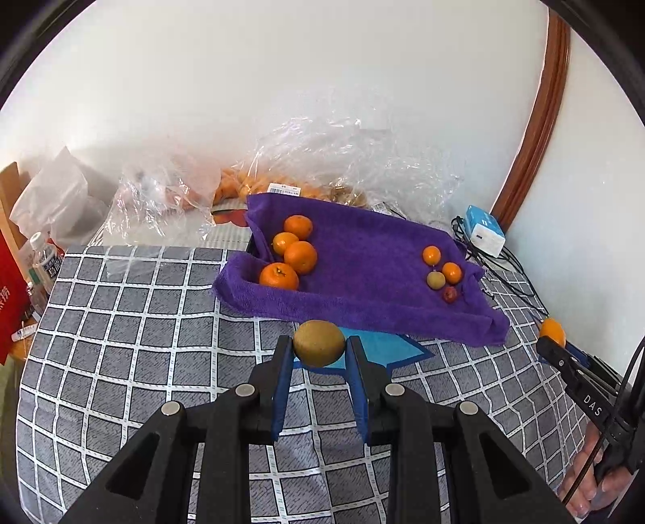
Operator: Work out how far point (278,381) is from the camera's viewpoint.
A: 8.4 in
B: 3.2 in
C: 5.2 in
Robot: B: 3.2 in
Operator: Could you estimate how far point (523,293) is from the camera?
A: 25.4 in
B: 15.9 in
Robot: B: 15.9 in
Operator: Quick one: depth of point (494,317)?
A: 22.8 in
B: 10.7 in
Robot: B: 10.7 in
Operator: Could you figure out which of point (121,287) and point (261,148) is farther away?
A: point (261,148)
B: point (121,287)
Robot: A: point (261,148)
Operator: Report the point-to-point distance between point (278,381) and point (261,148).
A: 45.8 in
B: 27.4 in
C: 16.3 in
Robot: C: 16.3 in
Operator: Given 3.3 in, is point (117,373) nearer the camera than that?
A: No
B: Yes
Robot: A: No
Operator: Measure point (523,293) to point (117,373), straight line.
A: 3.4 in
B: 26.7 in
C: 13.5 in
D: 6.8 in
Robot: B: 26.7 in
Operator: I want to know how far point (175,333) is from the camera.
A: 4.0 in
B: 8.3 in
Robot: B: 8.3 in
